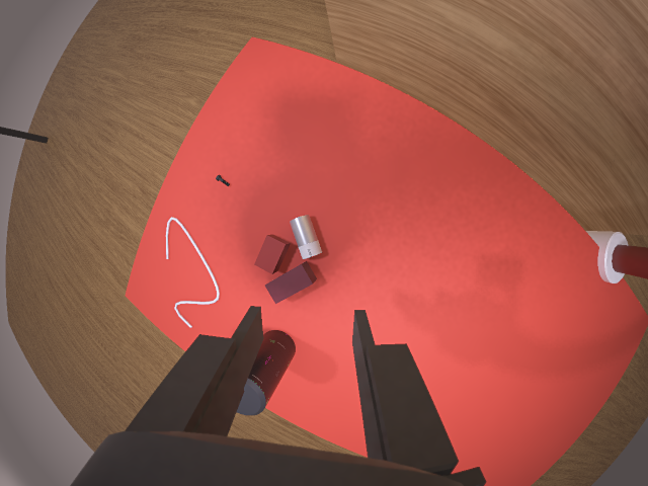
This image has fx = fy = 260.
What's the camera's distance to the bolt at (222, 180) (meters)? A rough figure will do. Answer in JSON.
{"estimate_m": 0.35}
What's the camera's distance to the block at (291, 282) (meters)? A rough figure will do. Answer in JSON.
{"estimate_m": 0.31}
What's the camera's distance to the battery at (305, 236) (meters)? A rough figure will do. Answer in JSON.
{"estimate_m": 0.31}
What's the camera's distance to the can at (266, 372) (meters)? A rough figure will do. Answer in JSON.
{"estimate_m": 0.25}
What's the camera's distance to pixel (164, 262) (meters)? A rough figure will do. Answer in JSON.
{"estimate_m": 0.38}
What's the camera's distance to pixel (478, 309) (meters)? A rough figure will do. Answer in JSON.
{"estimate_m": 0.31}
